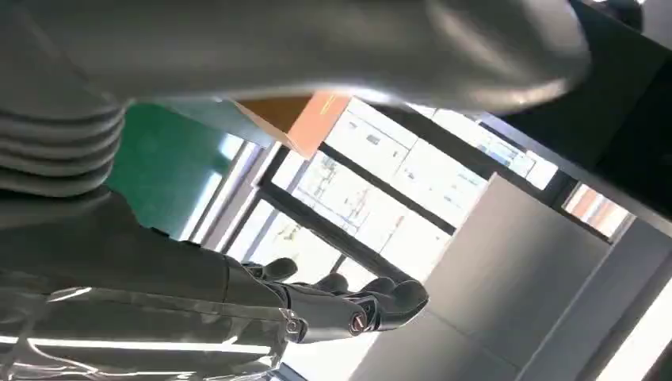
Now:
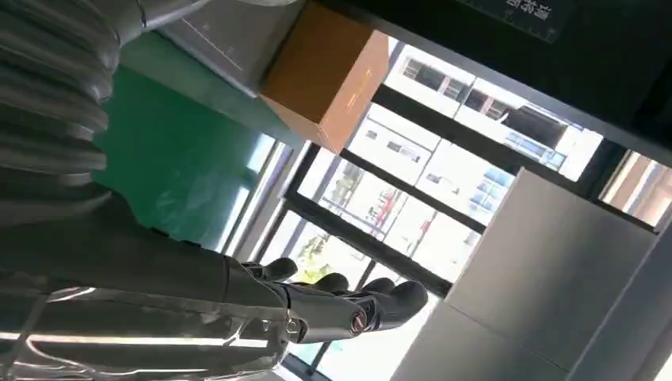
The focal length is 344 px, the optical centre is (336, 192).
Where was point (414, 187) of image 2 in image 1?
[387, 184]
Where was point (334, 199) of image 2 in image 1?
[309, 190]
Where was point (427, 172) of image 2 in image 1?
[403, 168]
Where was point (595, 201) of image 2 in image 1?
[559, 209]
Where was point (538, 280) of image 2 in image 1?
[500, 282]
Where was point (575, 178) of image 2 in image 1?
[542, 187]
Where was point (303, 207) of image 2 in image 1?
[276, 197]
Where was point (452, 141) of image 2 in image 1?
[428, 141]
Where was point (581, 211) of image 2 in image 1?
[545, 218]
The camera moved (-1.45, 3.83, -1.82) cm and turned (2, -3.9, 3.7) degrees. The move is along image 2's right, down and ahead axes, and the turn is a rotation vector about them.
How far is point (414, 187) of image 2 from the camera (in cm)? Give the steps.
In image 1: (387, 184)
Lens distortion: small
With the camera's turn undone = (387, 184) rotated by (-2, 3.9, -3.7) degrees = (411, 192)
Shift in y = 192 - 187 = 5 px, too small to triangulate
Estimated depth ≈ 280.3 cm
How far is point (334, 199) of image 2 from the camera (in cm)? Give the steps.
In image 1: (309, 190)
Lens distortion: small
With the camera's turn undone = (309, 190) rotated by (-2, 3.9, -3.7) degrees = (333, 203)
Shift in y = 203 - 199 = 4 px, too small to triangulate
Estimated depth ≈ 292.0 cm
